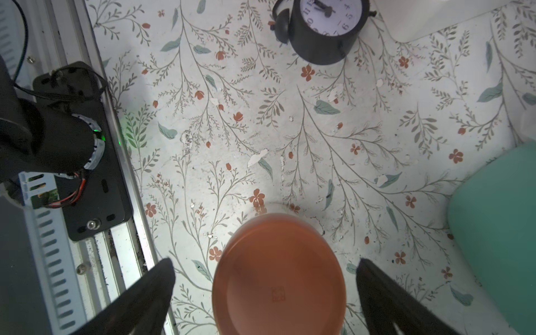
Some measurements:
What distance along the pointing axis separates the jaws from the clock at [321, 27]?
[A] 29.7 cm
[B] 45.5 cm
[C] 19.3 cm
C
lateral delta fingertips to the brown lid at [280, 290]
Right by 0.8 cm
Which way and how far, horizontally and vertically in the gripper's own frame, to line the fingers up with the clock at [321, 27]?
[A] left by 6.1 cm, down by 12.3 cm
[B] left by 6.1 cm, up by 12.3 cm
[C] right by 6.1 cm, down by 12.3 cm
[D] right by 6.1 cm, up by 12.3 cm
D
